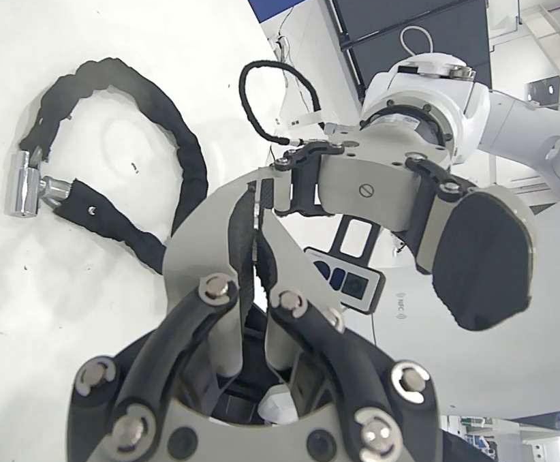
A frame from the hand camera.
estimated depth of the black cloth sleeve at (189, 157) (inches) = 15.1
point (132, 191) z-depth (inches) = 12.7
depth at point (536, 291) (inches) = 14.7
camera range to point (304, 108) (inches) = 104.4
range to point (303, 60) (inches) = 109.4
distance camera to point (367, 212) (inches) = 7.9
range to point (362, 159) (inches) = 7.4
